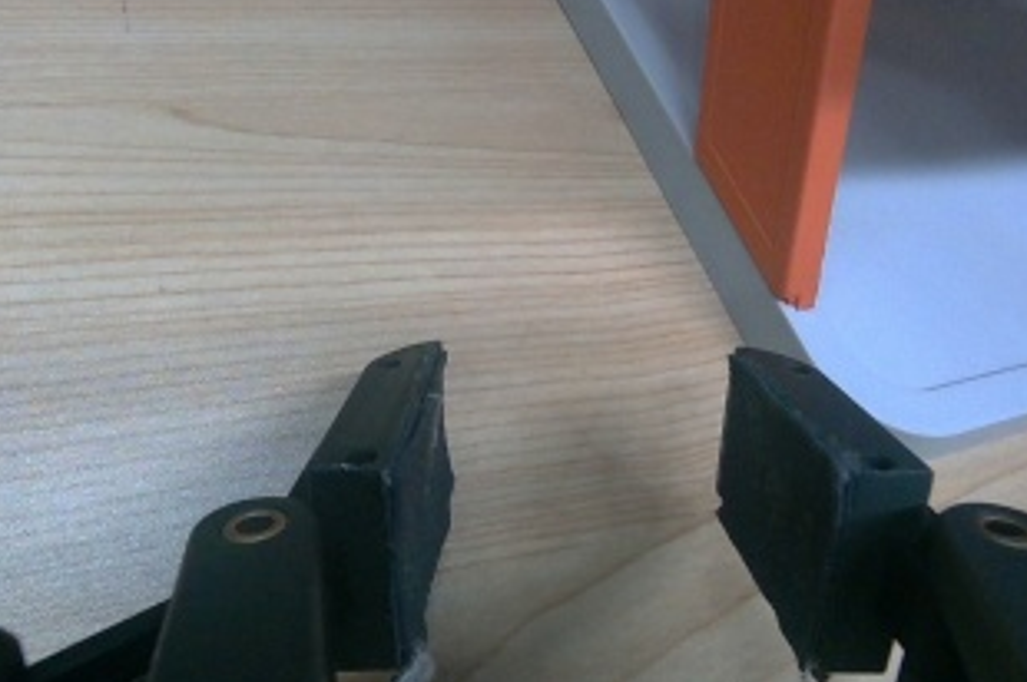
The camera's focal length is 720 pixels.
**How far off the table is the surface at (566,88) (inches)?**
0.0 inches

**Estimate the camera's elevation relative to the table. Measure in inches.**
4.0 inches

